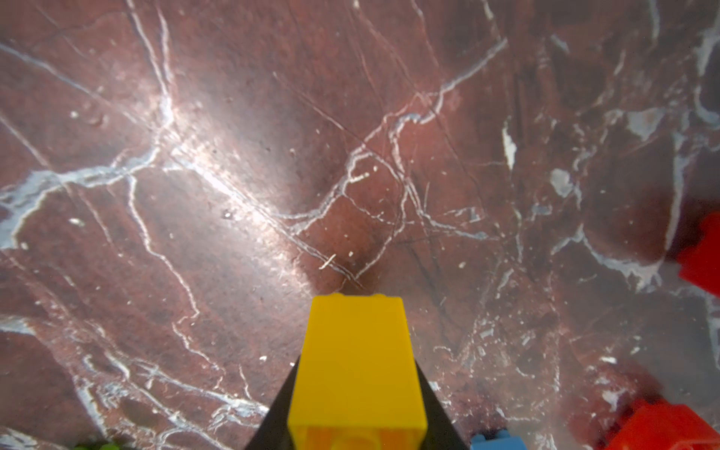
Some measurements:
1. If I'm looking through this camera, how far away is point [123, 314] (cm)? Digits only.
10.8
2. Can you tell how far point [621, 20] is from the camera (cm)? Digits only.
7.8
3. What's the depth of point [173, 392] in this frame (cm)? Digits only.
13.0
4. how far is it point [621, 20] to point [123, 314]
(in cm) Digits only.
20.9
